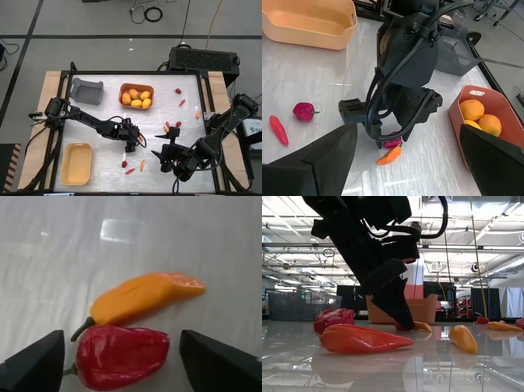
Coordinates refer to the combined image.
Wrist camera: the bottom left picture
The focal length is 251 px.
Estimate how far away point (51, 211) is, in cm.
14.0
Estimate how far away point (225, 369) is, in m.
0.075
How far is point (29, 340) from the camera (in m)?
0.122
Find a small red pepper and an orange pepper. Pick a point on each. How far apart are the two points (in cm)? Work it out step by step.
Small red pepper: pixel (123, 357), depth ≈ 9.6 cm
Orange pepper: pixel (145, 297), depth ≈ 11.0 cm
Difference in the image plane ≈ 2.6 cm
Depth difference = 11.0 - 9.6 = 1.4 cm
Distance = sqrt(difference in the image plane^2 + depth difference^2) = sqrt(2.6^2 + 1.4^2) = 3.0 cm
